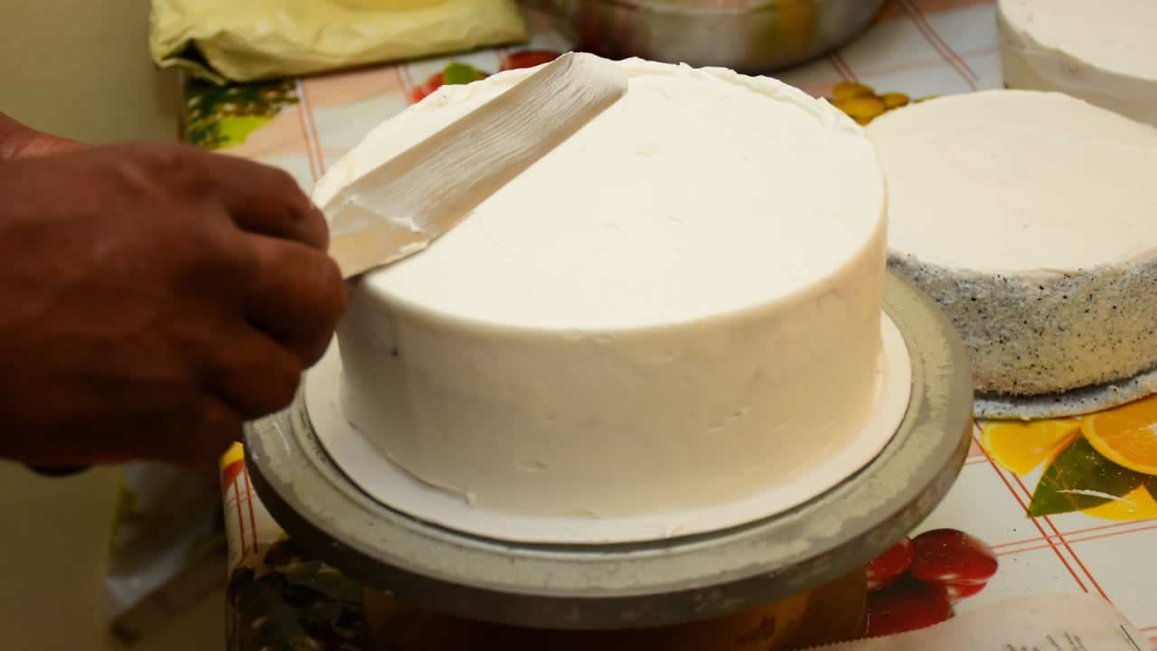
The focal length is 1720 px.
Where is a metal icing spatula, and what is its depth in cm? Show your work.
Position in the image: (467, 163)
Edges: (331, 252), (616, 65)
Size in the image = sqrt((616 - 331)**2 + (252 - 65)**2) = 341 px
True size ~ 14.5 cm
Distance = focal length * true size / size in the image = 1720 * 14.5 / 341 = 73.1 cm
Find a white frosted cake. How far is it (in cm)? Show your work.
Position in the image: (629, 306)
Edges: (343, 399), (884, 222)
Size in the image = sqrt((884 - 343)**2 + (399 - 222)**2) = 569 px
True size ~ 23.4 cm
Distance = focal length * true size / size in the image = 1720 * 23.4 / 569 = 70.7 cm
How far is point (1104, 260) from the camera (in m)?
0.899
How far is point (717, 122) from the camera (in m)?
0.787
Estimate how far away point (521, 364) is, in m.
0.683
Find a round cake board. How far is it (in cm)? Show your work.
Position in the image: (637, 564)
Edges: (302, 547), (950, 483)
Size in the image = sqrt((950 - 302)**2 + (547 - 483)**2) = 651 px
True size ~ 26.0 cm
Distance = focal length * true size / size in the image = 1720 * 26.0 / 651 = 68.7 cm
